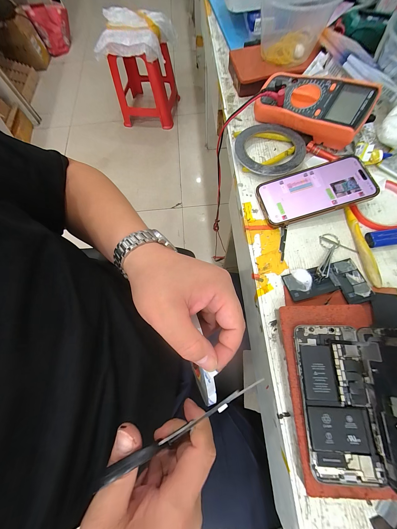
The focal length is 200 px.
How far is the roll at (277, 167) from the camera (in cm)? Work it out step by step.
Endpoints: (234, 150), (306, 150)
Actual size ~ 12.6 cm
Size in the image = 306 - 234 = 72 px
Depth = focal length * actual size / size in the image = 200 * 12.6 / 72 = 35.0 cm
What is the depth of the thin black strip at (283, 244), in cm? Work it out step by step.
Endpoints: (284, 226), (281, 262)
Actual size ~ 5.4 cm
Size in the image = sqrt((284 - 281)**2 + (262 - 226)**2) = 36 px
Depth = focal length * actual size / size in the image = 200 * 5.4 / 36 = 30.0 cm
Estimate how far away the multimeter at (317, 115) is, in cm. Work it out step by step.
Endpoints: (264, 83), (366, 121)
Actual size ~ 18.7 cm
Size in the image = sqrt((366 - 264)**2 + (121 - 83)**2) = 109 px
Depth = focal length * actual size / size in the image = 200 * 18.7 / 109 = 34.3 cm
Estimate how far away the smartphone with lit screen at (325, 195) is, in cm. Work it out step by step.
Endpoints: (261, 208), (370, 174)
Actual size ~ 17.9 cm
Size in the image = sqrt((370 - 261)**2 + (208 - 174)**2) = 114 px
Depth = focal length * actual size / size in the image = 200 * 17.9 / 114 = 31.4 cm
